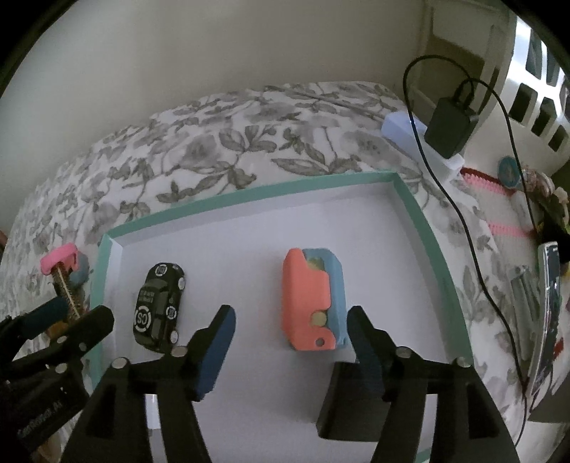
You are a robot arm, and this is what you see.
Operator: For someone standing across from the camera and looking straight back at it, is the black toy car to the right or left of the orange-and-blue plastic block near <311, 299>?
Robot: Right.
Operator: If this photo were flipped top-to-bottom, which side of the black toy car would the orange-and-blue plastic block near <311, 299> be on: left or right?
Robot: Right.
